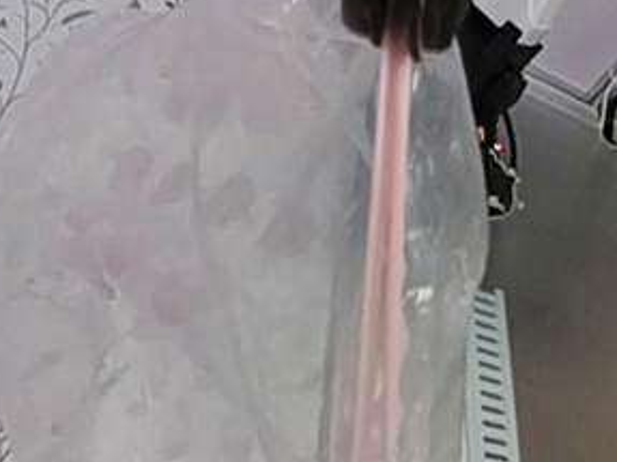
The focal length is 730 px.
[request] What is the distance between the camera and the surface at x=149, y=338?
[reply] 35.9 cm.
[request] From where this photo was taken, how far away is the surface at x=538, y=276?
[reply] 55.1 cm.
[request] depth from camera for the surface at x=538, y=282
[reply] 54.6 cm.
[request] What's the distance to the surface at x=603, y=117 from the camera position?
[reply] 74.5 cm.
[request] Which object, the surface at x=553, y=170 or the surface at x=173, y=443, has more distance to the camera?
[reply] The surface at x=553, y=170.
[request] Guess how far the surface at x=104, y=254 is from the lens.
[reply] 37.9 cm.
